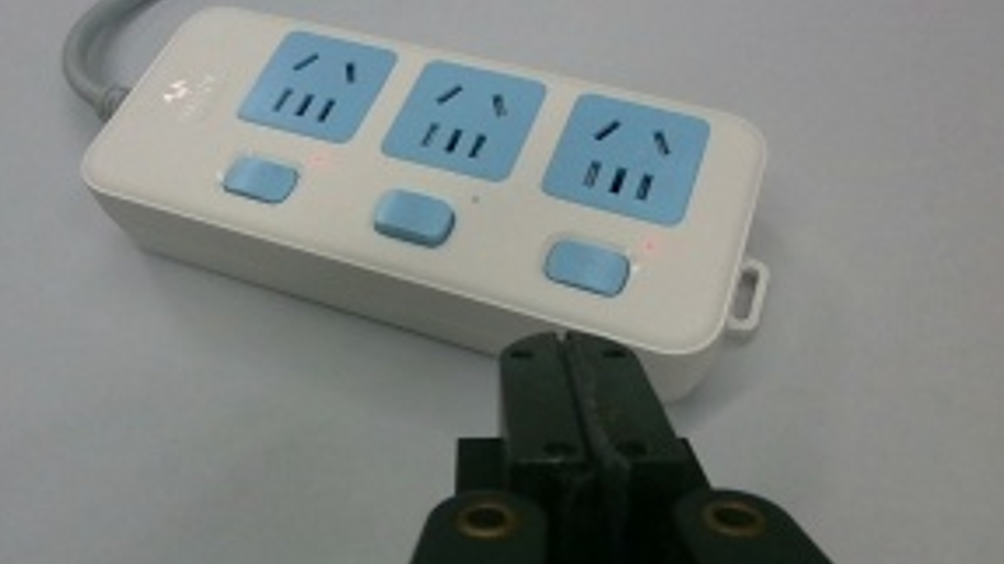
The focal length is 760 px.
- the power strip physical width: 2.9 inches
- the power strip length: 6.9 inches
- distance from camera to the power strip: 7.3 inches
